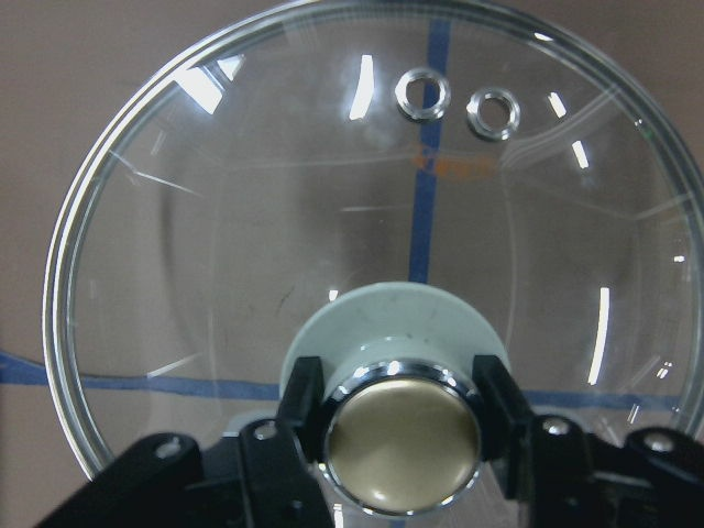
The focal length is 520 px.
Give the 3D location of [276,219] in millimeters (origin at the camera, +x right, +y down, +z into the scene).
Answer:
(-43, -22, 264)

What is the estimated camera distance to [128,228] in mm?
264

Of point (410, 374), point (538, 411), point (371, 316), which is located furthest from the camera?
point (538, 411)

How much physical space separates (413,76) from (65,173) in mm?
179

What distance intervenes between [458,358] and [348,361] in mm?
31

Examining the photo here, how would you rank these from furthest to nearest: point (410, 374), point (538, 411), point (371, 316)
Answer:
1. point (538, 411)
2. point (371, 316)
3. point (410, 374)

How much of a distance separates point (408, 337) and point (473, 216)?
142 mm

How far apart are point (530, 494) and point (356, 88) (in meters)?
0.210

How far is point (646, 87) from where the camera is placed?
0.256 meters

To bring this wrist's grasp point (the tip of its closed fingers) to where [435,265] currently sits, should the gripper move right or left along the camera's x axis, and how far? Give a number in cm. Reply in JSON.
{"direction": "right", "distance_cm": 2.8}

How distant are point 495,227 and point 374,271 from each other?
67 millimetres

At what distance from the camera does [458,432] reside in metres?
0.122

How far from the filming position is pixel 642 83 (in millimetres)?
256

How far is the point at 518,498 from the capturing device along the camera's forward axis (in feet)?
0.265

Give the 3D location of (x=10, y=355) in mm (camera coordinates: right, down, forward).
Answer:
(-189, 51, 276)

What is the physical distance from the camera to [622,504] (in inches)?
3.87

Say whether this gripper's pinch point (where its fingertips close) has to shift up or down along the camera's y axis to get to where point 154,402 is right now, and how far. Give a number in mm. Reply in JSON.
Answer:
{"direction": "down", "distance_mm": 39}

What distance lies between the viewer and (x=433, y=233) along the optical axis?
269 mm

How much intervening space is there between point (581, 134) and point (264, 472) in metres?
0.233

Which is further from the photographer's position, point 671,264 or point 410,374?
point 671,264

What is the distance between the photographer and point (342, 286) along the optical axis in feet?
0.896

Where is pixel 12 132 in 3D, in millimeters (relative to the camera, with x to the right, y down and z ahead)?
(-171, -64, 251)

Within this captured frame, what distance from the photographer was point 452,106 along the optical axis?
0.255 meters

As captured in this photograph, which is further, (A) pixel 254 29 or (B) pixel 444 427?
(A) pixel 254 29

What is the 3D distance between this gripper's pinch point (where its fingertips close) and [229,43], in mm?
123

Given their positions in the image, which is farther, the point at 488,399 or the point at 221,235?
the point at 221,235

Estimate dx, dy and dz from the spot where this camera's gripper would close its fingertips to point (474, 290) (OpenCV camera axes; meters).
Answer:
(0.049, -0.023, 0.117)
